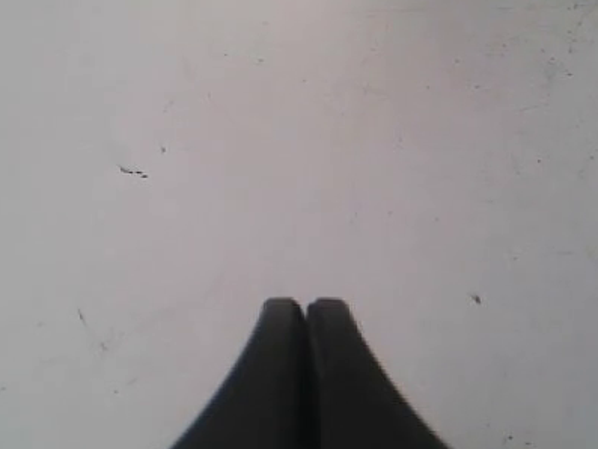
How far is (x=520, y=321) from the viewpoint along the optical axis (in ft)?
0.820

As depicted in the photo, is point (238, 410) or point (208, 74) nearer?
point (238, 410)

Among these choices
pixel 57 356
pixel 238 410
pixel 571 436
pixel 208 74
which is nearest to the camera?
pixel 238 410

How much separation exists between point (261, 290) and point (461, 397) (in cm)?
7.6

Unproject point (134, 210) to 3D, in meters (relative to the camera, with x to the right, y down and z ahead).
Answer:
(-0.066, -0.006, 0.296)

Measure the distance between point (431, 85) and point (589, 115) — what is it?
0.219 feet

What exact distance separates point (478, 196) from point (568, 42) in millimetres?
105

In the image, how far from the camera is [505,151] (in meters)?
0.299

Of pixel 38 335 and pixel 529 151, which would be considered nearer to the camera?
pixel 38 335

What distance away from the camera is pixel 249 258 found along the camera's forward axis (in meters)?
0.276

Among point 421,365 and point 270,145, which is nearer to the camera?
point 421,365

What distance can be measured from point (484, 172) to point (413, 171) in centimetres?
2.8

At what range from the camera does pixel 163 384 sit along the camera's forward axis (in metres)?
0.247

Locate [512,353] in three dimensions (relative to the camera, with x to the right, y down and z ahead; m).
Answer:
(0.068, 0.041, 0.243)

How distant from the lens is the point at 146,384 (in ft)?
0.813

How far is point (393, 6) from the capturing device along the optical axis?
1.203 ft

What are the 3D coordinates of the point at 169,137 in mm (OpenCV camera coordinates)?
(-57, -38, 321)

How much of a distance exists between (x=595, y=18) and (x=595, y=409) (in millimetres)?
199

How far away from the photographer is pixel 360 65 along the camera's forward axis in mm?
341

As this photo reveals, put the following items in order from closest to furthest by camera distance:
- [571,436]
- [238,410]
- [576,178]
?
[238,410]
[571,436]
[576,178]

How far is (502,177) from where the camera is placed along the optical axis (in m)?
0.291

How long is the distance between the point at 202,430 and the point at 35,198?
9.72 inches

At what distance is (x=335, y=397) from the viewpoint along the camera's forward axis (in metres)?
0.088
